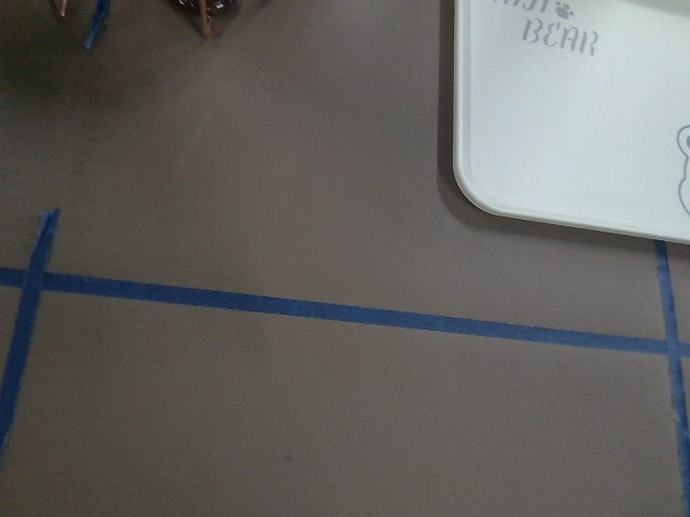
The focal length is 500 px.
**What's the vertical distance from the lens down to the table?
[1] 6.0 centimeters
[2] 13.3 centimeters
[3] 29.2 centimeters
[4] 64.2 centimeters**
3

